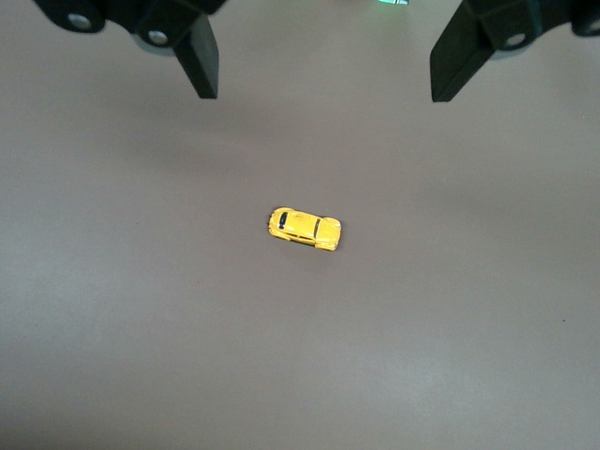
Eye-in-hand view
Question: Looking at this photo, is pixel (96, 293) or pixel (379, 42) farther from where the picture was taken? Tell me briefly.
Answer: Looks like pixel (379, 42).

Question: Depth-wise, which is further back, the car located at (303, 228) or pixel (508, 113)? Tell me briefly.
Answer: Pixel (508, 113) is the farther one.

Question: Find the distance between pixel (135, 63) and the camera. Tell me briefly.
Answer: It's about 591 mm away.

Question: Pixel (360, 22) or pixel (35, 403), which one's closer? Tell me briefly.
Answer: Looks like pixel (35, 403).

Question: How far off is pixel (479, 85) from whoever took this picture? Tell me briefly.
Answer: About 615 mm.

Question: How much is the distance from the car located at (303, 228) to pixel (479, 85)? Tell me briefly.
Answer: I'd say 400 mm.

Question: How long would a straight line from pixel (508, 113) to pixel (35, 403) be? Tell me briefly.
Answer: I get 840 mm.

